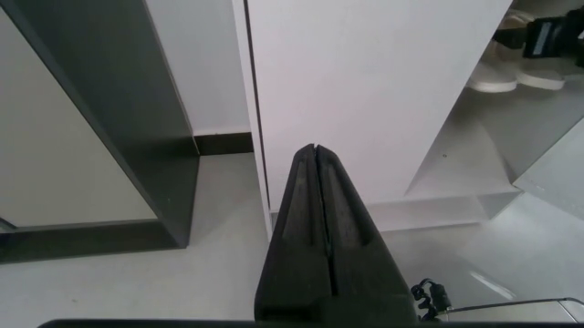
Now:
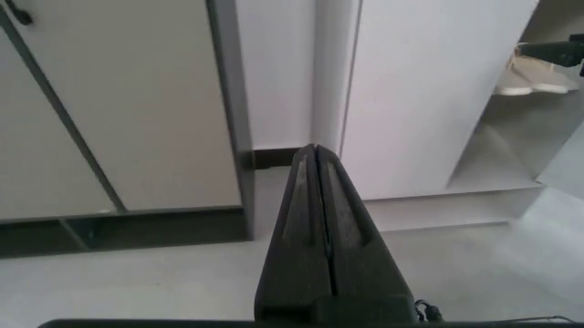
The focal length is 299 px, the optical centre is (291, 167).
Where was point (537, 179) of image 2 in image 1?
[514, 184]
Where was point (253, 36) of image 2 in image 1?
[161, 0]
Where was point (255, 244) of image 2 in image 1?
[190, 251]
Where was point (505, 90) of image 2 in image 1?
[482, 86]
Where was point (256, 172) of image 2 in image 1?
[201, 159]
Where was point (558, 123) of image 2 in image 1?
[548, 120]
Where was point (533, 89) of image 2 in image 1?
[518, 85]
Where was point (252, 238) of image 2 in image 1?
[186, 244]
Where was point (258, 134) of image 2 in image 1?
[195, 119]
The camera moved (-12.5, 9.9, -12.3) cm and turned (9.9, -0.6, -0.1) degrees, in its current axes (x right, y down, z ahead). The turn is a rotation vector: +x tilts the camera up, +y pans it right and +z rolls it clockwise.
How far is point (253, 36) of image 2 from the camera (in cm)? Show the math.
Same point in image 1: (161, 0)
Lens distortion: small
With the camera's turn undone = (161, 0) rotated by (-9.9, 0.6, 0.1) degrees = (174, 63)
Parallax in x = 174 - 253 = -79 px
Pixels from centre = 174 - 291 = -117 px
Depth = (focal length * move right - pixels from centre * move ahead) / parallax = (299 * (-12.5) - (-117) * (-12.3)) / (-79) = (-3737.5 - 1439.1) / (-79) = -5176.6 / (-79) = 65.5 cm
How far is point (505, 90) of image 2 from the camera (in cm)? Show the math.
Same point in image 1: (482, 86)
Lens distortion: small
With the camera's turn undone = (482, 86) rotated by (-9.9, 0.6, 0.1) degrees = (481, 139)
Parallax in y = 139 - 90 = 49 px
Pixels from centre = 139 - 167 = -28 px
Depth = (focal length * move down - pixels from centre * move ahead) / parallax = (299 * 9.9 - (-28) * (-12.3)) / 49 = (2960.1 - 344.4) / 49 = 2615.7 / 49 = 53.4 cm
